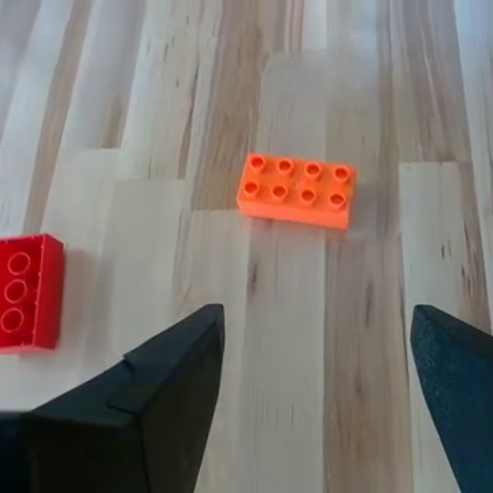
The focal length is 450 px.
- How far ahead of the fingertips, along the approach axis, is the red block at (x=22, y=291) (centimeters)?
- 12.8 cm or so.
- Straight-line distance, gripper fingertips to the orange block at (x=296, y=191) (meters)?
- approx 0.148 m
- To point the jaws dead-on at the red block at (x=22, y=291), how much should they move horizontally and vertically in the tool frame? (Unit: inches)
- You'd move 6.2 in to the left and 2.0 in down.
